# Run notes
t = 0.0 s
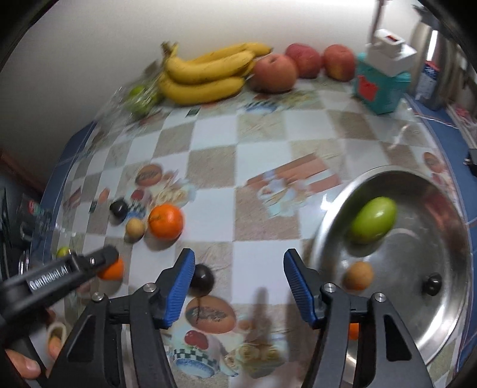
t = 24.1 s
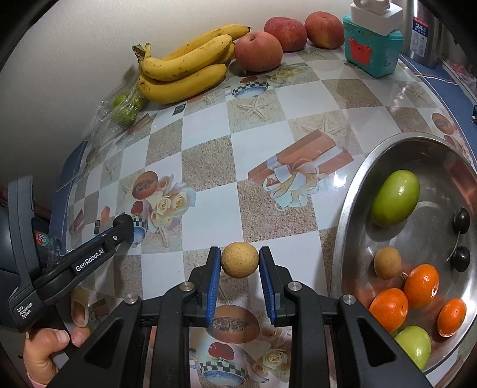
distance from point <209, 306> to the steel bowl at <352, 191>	117 mm
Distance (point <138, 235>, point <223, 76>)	258 mm
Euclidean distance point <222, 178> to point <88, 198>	307 mm
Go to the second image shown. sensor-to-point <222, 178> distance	189 mm
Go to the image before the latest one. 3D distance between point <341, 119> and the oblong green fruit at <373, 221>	164 mm
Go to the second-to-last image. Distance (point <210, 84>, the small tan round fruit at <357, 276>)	328 mm
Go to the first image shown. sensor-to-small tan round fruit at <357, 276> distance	123 mm
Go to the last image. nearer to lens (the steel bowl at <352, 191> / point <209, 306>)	point <209, 306>
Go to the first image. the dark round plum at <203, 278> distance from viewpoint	154 mm
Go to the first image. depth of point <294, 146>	208 mm
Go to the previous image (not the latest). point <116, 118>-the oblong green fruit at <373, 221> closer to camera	the oblong green fruit at <373, 221>
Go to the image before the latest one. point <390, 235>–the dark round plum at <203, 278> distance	198 mm
